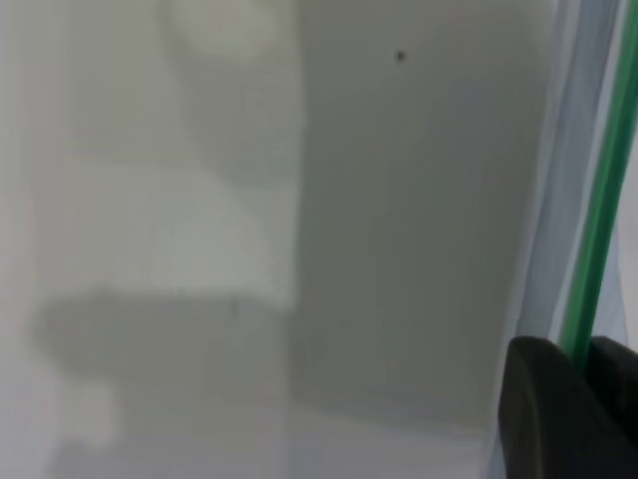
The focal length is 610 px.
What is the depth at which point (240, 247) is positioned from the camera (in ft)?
0.897

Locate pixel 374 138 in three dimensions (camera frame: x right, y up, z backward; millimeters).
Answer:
(24, 53, -297)

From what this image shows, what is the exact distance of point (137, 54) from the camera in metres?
0.275

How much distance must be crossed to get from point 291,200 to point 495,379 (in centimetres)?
13.3

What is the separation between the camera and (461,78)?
1.027 ft

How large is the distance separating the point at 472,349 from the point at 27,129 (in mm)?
223

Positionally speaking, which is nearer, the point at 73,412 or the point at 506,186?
the point at 73,412

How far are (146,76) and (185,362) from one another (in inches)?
5.04

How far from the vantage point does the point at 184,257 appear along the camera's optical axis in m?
0.267

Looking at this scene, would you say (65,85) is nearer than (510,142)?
Yes

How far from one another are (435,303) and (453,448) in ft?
0.225

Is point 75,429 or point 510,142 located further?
point 510,142

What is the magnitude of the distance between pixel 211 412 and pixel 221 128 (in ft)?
0.416

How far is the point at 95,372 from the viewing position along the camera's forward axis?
0.831 ft

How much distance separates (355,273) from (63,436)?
0.141 meters

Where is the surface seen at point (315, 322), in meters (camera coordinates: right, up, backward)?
(-0.005, -0.035, -0.279)

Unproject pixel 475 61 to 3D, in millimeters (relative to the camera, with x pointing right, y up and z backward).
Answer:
(77, 95, -316)

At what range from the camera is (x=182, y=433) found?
26.2 centimetres

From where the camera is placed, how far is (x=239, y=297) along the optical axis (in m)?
0.271

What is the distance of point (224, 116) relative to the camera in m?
0.281

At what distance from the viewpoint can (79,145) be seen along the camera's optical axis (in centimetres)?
26.1
